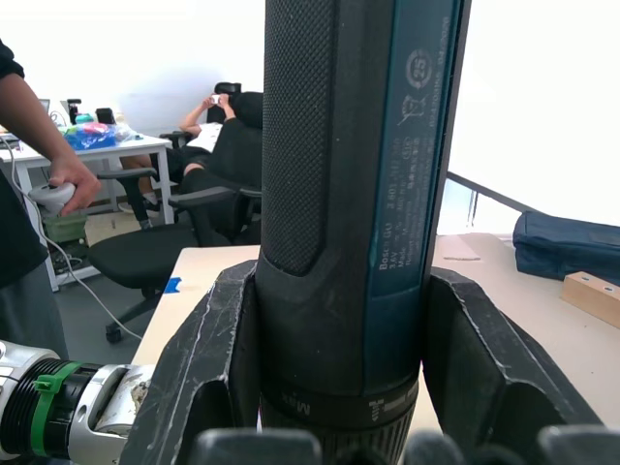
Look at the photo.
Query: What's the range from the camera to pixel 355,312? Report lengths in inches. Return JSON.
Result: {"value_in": 2.7}
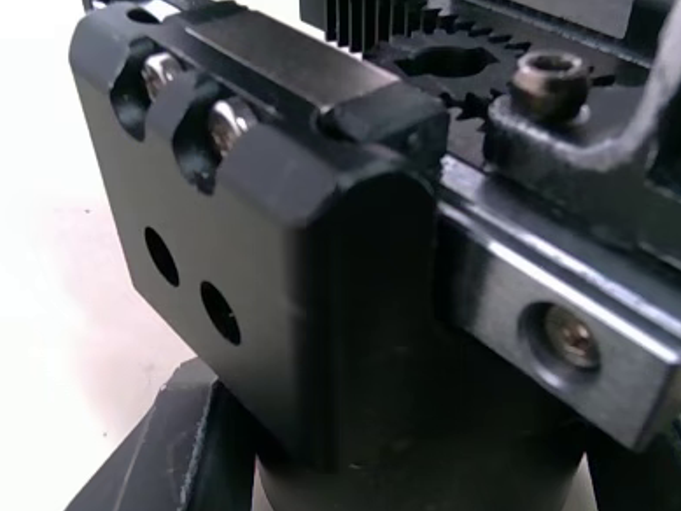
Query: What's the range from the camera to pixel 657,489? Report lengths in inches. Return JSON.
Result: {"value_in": 2.6}
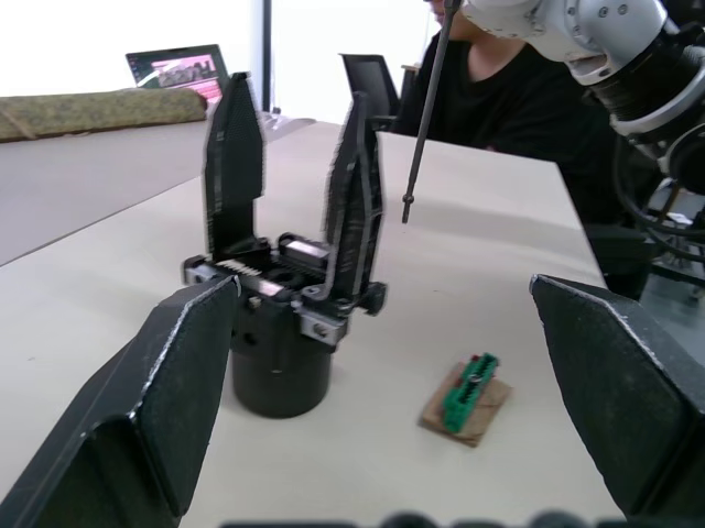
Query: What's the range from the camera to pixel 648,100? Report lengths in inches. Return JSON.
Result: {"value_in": 10.8}
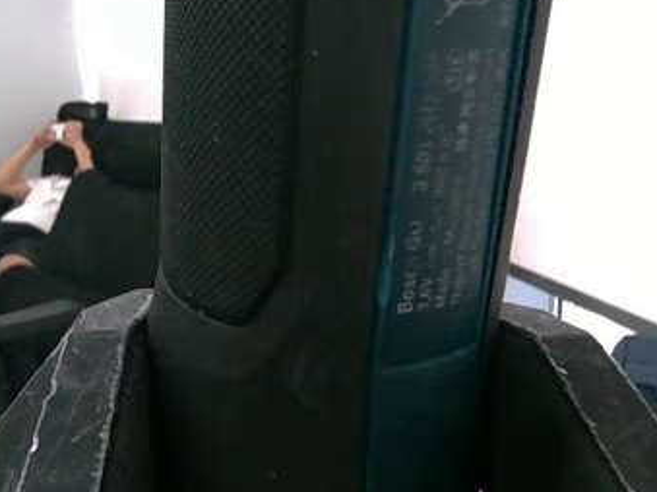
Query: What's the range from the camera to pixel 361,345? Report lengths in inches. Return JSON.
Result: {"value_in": 2.6}
